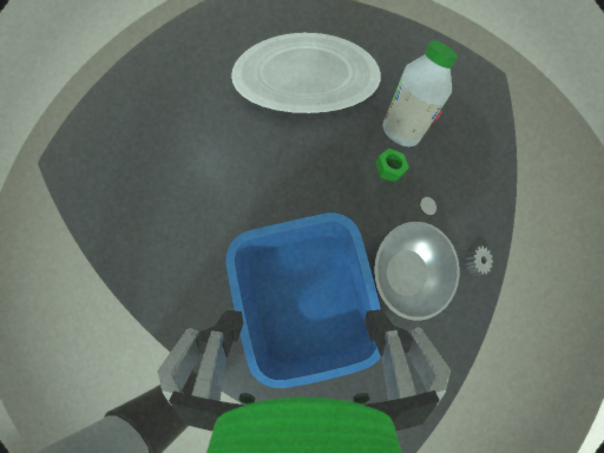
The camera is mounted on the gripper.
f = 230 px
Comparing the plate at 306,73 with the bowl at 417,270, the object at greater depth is the plate.
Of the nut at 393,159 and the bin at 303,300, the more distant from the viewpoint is the nut.
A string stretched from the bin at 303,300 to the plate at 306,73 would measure 31.5cm.
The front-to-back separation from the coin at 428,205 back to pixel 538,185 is 81.5cm.
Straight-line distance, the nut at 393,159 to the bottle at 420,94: 8.6cm.
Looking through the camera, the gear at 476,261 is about 20.3cm away.
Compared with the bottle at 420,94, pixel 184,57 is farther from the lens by 15.6cm.
